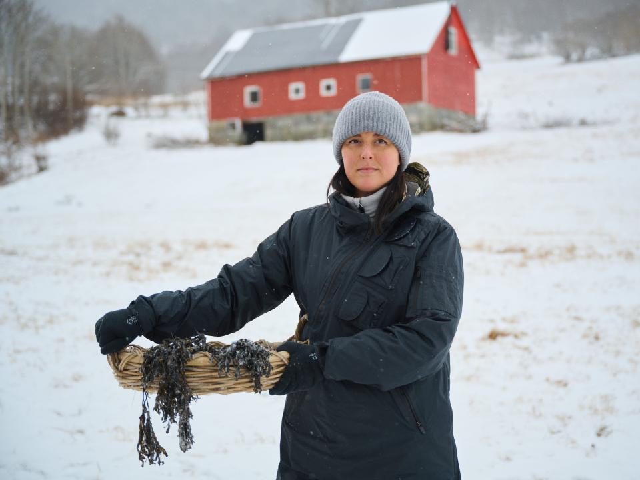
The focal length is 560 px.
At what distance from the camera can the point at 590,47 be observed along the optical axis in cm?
5225

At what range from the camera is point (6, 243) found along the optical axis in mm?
14406

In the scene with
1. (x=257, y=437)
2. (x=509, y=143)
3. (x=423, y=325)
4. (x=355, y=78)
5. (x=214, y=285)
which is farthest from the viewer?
(x=355, y=78)

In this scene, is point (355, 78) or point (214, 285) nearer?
point (214, 285)

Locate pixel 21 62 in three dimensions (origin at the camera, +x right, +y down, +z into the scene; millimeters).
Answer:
(-20280, -12078, 37812)

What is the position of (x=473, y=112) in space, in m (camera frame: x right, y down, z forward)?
(8.94, -7.46, 32.50)

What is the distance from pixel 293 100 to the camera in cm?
3162

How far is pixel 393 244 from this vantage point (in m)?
2.13

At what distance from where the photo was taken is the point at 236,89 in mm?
32906

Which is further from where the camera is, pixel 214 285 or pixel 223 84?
pixel 223 84

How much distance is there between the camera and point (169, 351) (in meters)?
2.07

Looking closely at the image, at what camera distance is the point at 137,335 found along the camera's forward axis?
218cm

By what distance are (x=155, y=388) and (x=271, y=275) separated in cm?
68

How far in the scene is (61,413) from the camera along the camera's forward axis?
5035 millimetres

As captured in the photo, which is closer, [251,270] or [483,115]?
[251,270]

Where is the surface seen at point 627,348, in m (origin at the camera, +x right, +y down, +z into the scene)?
(3.45, 1.22, 6.25)

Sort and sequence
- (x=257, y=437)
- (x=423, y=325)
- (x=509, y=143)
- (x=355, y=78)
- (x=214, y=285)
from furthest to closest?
(x=355, y=78), (x=509, y=143), (x=257, y=437), (x=214, y=285), (x=423, y=325)

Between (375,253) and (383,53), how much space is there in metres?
28.7

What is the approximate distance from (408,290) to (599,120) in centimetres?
2878

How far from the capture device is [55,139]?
1423 inches

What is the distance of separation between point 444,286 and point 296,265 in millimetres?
684

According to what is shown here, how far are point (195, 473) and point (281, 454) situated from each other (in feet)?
6.49

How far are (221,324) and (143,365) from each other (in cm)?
40
